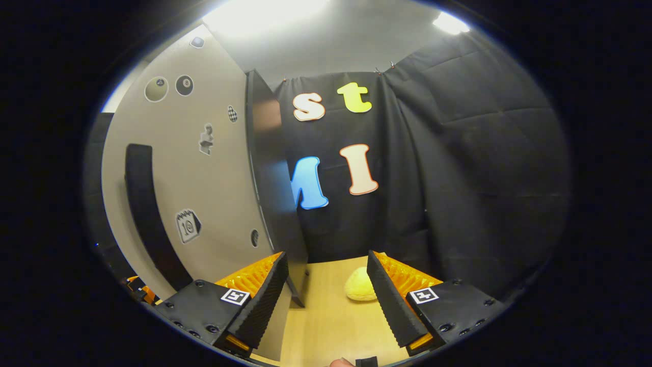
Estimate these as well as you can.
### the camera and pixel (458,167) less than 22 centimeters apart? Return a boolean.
False

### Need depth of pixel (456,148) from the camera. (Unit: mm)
507 millimeters

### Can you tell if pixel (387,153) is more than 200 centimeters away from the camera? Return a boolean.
False

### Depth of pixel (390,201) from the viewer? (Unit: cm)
82.3 centimeters

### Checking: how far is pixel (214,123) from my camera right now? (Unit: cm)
21.6 centimeters

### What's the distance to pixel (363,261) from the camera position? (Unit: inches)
28.2 inches

